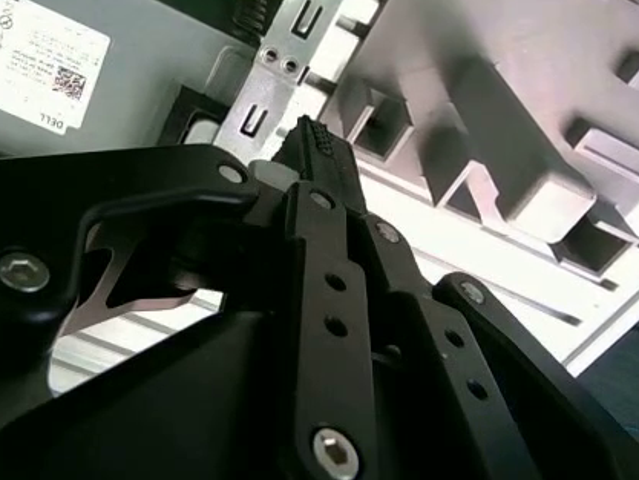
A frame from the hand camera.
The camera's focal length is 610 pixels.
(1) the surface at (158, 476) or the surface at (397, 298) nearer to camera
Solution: the surface at (158, 476)
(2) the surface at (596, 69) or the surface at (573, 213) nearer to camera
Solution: the surface at (573, 213)
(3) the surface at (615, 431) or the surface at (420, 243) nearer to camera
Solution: the surface at (615, 431)
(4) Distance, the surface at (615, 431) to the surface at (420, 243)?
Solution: 13.5 inches
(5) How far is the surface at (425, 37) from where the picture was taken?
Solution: 13.7 inches
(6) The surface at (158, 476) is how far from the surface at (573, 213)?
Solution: 8.9 inches
